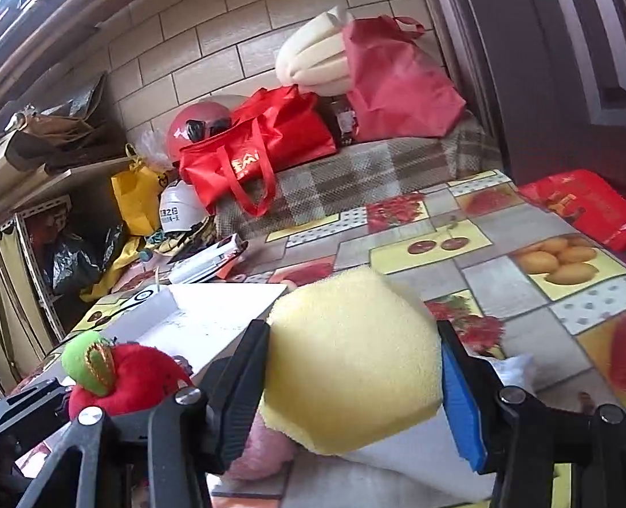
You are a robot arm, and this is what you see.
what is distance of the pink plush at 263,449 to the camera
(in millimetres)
Close to 191 millimetres.
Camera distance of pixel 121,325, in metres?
It's 0.454 metres away.
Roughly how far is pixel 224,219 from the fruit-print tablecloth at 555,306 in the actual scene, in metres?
Roughly 0.822 metres.
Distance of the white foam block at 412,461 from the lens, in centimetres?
Its depth is about 14.9 centimetres.
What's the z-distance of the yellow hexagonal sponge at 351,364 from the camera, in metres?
About 0.100 metres.
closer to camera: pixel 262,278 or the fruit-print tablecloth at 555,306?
I'd say the fruit-print tablecloth at 555,306.
